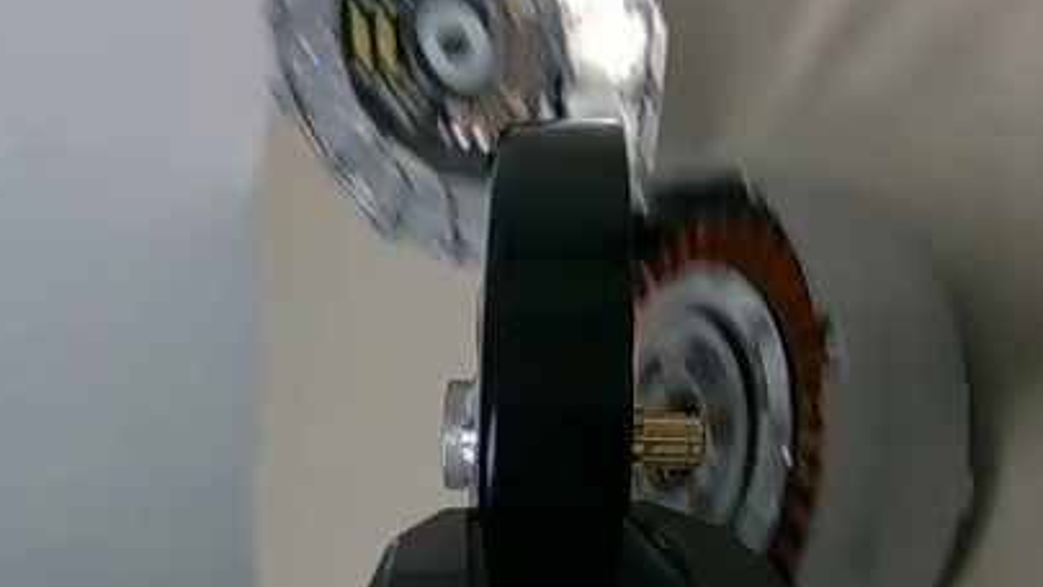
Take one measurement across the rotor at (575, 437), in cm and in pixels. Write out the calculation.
Real span ~ 1.3 cm
Edges: (479, 436), (631, 438)
Span in pixels = sqrt((631 - 479)**2 + (438 - 436)**2) = 152 px
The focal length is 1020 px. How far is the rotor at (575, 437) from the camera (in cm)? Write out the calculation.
Distance from the camera = focal length * real span / span in pixels = 1020 * 1.3 / 152 = 8.7 cm
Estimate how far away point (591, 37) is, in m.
0.179
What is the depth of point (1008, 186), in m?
0.142
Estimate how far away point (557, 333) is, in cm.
9.1
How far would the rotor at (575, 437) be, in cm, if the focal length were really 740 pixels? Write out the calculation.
Distance from the camera = focal length * real span / span in pixels = 740 * 1.3 / 152 = 6.3 cm
